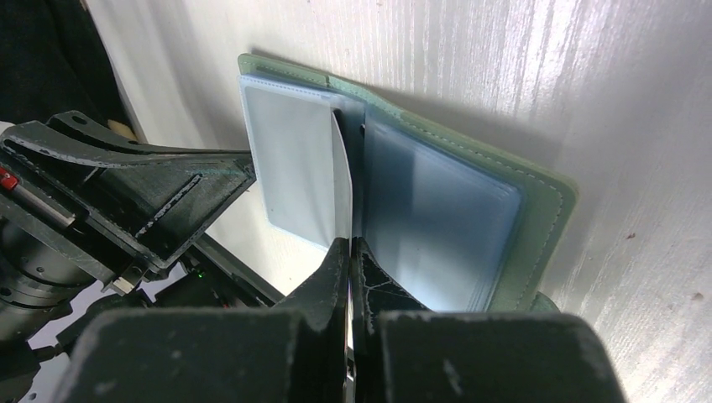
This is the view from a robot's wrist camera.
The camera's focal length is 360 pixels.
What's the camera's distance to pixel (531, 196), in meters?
0.112 m

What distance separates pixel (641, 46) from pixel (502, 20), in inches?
1.2 in

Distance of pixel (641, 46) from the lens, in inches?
3.0 in

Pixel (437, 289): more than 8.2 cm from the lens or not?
yes

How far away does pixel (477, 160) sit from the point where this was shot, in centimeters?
11.8 cm

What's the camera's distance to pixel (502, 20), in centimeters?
9.4 cm

